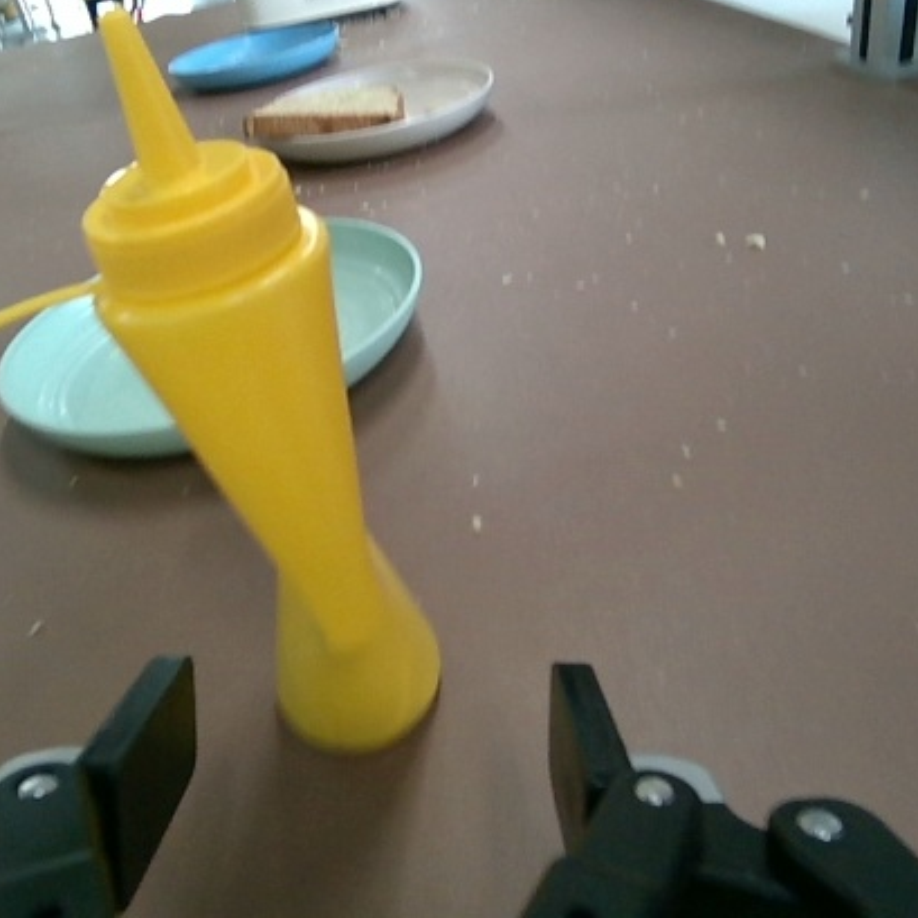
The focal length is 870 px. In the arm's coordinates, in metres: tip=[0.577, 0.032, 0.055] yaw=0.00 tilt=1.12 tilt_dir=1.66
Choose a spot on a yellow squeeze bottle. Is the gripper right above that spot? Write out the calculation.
Yellow squeeze bottle: at (216, 290)
Spot straight below the gripper: (435, 861)
Offset right in the picture ≈ -0.011 m
Offset up in the picture ≈ 0.024 m
Picture right, in the arm's axes = (cos(yaw), sin(yaw)) = (cos(0.00), sin(0.00)) = (1.000, 0.000)
Picture up, in the arm's axes = (-sin(yaw), cos(yaw)) = (0.000, 1.000)
Move = offset right · picture right + offset up · picture up = -0.011 · (1.000, 0.000) + 0.024 · (0.000, 1.000) = (-0.011, 0.024) m
New position = tip + move = (0.577, 0.032) + (-0.011, 0.024) = (0.566, 0.056) m
Distance to move = √((-0.011)² + 0.024²) = 0.026 m
Lined up (within 0.02 m)? 0.026 ≥ 0.02, so no
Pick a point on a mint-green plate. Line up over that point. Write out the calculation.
Mint-green plate: at (66, 380)
Spot straight below the gripper: (435, 861)
Offset right in the picture ≈ -0.172 m
Offset up in the picture ≈ 0.242 m
Picture right, in the arm's axes = (cos(yaw), sin(yaw)) = (cos(0.00), sin(0.00)) = (1.000, 0.000)
Picture up, in the arm's axes = (-sin(yaw), cos(yaw)) = (0.000, 1.000)
Move = offset right · picture right + offset up · picture up = -0.172 · (1.000, 0.000) + 0.242 · (0.000, 1.000) = (-0.172, 0.242) m
New position = tip + move = (0.577, 0.032) + (-0.172, 0.242) = (0.405, 0.274) m
Distance to move = √((-0.172)² + 0.242²) = 0.297 m
Already lined up (within 0.02 m)? 0.297 ≥ 0.02, so no
